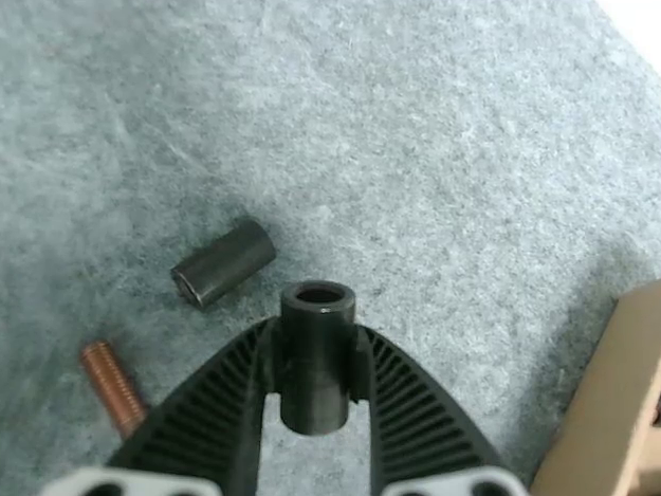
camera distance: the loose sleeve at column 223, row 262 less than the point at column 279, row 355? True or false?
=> False.
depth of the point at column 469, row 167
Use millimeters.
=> Its depth is about 236 mm.
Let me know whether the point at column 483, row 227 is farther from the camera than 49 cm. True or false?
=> False.
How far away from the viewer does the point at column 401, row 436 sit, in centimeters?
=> The depth is 8.8 cm.
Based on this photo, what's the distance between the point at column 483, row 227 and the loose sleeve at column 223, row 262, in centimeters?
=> My estimate is 12.6 cm.
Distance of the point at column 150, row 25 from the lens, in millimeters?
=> Depth: 202 mm.
